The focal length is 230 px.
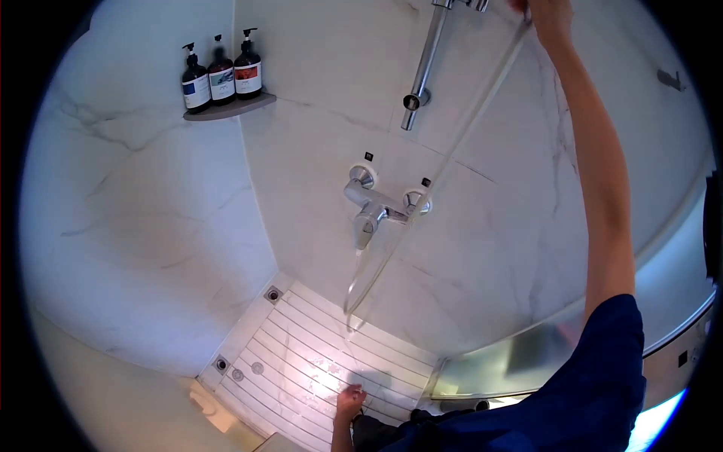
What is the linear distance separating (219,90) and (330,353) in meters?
1.315

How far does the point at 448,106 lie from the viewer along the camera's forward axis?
0.339m

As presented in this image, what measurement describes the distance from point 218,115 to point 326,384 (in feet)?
4.481

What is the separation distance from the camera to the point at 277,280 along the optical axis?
140.8 cm

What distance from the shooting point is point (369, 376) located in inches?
43.34

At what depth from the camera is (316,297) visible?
54.30 inches

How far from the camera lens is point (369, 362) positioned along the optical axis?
3.812 feet

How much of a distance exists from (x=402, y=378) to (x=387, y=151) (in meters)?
1.203

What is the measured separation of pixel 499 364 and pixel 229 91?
4.464ft

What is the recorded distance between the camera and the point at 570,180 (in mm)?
316

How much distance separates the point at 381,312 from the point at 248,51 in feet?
4.045

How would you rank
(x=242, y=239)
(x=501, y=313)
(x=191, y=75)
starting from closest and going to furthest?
(x=191, y=75)
(x=501, y=313)
(x=242, y=239)

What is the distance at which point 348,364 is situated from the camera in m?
1.140

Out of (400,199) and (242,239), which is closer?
(400,199)

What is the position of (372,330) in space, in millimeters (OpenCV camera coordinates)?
(4, 617, 1299)

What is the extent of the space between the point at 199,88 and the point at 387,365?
58.32 inches

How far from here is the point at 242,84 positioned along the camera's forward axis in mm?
429

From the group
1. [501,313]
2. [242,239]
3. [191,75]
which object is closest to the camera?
[191,75]

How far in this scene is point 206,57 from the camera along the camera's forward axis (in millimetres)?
343

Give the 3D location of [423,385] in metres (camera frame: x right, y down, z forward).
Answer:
(0.306, 0.923, 1.107)

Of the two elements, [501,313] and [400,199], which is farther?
[501,313]

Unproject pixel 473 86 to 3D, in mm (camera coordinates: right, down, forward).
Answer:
(162, -226, 289)
